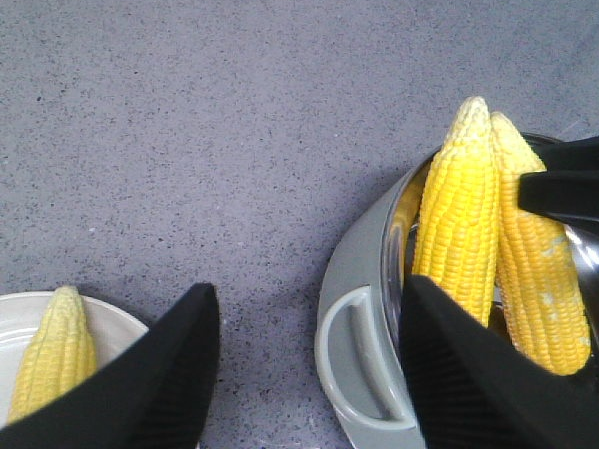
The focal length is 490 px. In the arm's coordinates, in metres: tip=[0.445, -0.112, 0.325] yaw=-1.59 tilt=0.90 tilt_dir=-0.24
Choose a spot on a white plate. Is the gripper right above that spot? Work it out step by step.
White plate: at (114, 328)
Going straight down, the gripper lands at: (198, 407)
Gap right in the image ≈ -0.060 m
Gap up in the image ≈ 0.044 m
Image right, in the arm's axes = (cos(yaw), sin(yaw)) = (cos(-1.59), sin(-1.59)) = (-0.019, -1.000)
Image up, in the arm's axes = (-sin(yaw), cos(yaw)) = (1.000, -0.019)
Move = gap right * image right + gap up * image up = -0.060 * (-0.019, -1.000) + 0.044 * (1.000, -0.019) = (0.045, 0.059) m
Goal = tip + move = (0.445, -0.112) + (0.045, 0.059) = (0.490, -0.053) m
Distance to move = sqrt(0.045^2 + 0.059^2) = 0.074 m
Lined up (within 0.02 m)? 0.074 >= 0.02, so no
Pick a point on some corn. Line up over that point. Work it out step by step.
Corn: at (58, 359)
Going straight down, the gripper lands at: (198, 407)
Gap right in the image ≈ -0.084 m
Gap up in the image ≈ 0.019 m
Image right, in the arm's axes = (cos(yaw), sin(yaw)) = (cos(-1.59), sin(-1.59)) = (-0.019, -1.000)
Image up, in the arm's axes = (-sin(yaw), cos(yaw)) = (1.000, -0.019)
Move = gap right * image right + gap up * image up = -0.084 * (-0.019, -1.000) + 0.019 * (1.000, -0.019) = (0.021, 0.084) m
Goal = tip + move = (0.445, -0.112) + (0.021, 0.084) = (0.466, -0.028) m
Distance to move = sqrt(0.021^2 + 0.084^2) = 0.087 m
Lined up before the move (within 0.02 m)? 0.087 >= 0.02, so no
